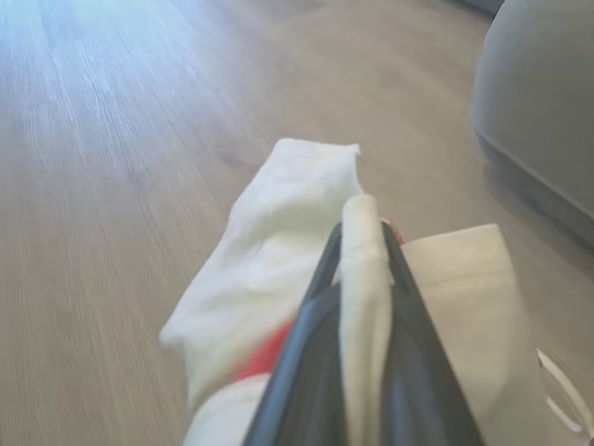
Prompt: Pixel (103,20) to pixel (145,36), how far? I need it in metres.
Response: 0.213

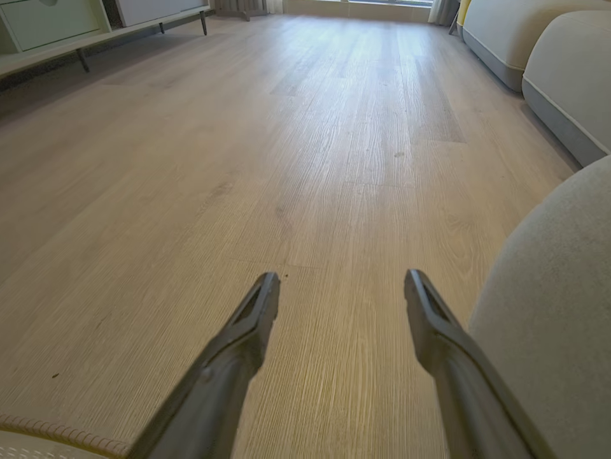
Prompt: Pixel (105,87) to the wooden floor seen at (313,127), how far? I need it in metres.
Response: 0.965

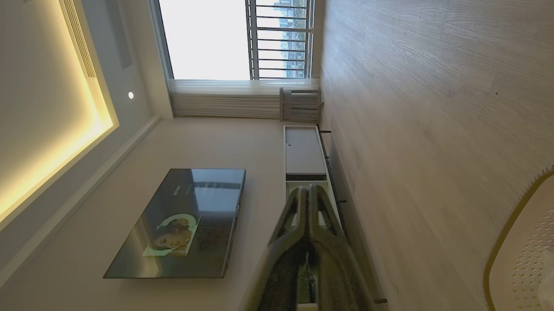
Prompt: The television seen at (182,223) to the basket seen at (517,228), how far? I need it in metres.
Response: 2.157

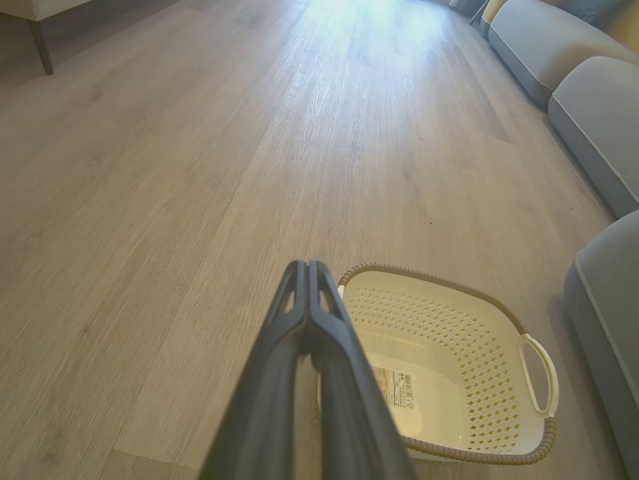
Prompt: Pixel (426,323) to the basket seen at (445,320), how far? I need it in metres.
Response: 0.031

